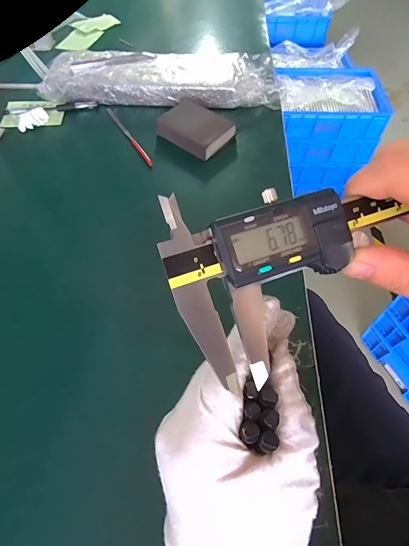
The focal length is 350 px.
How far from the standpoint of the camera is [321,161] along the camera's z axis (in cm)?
124.8

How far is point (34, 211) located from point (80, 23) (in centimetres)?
44.6

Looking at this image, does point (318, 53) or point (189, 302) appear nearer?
point (189, 302)

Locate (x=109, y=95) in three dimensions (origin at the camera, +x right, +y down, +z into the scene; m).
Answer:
(-0.147, -0.275, 0.542)

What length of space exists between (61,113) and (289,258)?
1.755ft

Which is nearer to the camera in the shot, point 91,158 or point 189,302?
point 189,302

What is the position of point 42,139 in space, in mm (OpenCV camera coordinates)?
(-248, -205, 535)

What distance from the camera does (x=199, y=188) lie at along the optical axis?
45.1 centimetres

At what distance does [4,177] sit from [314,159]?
40.72 inches

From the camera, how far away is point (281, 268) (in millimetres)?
143

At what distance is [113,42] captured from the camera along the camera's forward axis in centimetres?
68.6

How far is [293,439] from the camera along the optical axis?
0.146 meters

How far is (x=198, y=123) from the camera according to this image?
487mm

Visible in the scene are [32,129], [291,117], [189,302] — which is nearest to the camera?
[189,302]

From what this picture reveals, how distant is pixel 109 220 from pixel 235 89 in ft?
0.946

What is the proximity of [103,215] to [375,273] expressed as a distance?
512 millimetres

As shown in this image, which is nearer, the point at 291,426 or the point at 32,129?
the point at 291,426

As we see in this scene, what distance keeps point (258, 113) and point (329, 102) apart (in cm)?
75.7

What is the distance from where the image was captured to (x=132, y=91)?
0.536 meters

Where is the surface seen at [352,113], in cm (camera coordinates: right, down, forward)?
(46.3, -49.9, 109.1)

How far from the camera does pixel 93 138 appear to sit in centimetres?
55.8

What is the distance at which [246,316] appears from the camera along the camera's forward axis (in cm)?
14.7

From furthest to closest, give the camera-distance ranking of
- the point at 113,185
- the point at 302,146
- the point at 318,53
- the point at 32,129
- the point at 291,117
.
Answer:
the point at 318,53
the point at 302,146
the point at 291,117
the point at 113,185
the point at 32,129
